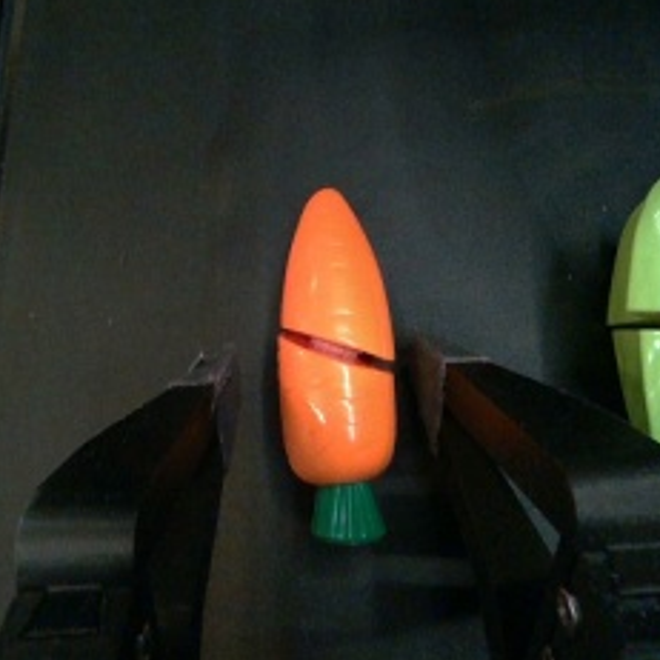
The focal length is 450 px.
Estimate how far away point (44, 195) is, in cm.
18.4
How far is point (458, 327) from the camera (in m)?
0.148
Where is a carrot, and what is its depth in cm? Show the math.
Location: (335, 341)
Edge pixels: (278, 365), (392, 365)
Size in the image = 392 - 278 = 114 px
Actual size ≈ 3.3 cm
Distance from the camera = focal length · actual size / size in the image = 450 · 3.3 / 114 = 13.0 cm
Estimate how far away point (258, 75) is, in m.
0.183
